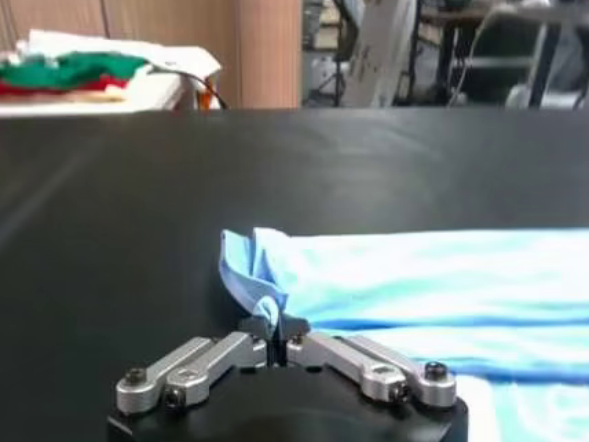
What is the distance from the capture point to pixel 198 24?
166.8cm

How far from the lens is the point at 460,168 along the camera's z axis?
1.517 feet

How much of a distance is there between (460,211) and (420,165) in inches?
3.76

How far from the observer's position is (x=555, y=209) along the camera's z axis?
37.5 centimetres

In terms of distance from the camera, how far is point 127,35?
1562 mm

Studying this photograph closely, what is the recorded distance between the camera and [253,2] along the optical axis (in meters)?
1.661

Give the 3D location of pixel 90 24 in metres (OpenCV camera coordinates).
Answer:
(-0.728, -0.699, 1.537)

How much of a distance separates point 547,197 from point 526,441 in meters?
0.238

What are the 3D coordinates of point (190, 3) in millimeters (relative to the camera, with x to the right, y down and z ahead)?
(-387, -805, 1636)

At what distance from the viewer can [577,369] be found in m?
0.233

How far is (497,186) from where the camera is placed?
42.2 centimetres

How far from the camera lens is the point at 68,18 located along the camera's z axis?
1.540 metres

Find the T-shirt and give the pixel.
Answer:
(474, 280)

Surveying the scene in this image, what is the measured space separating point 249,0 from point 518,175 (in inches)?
59.61
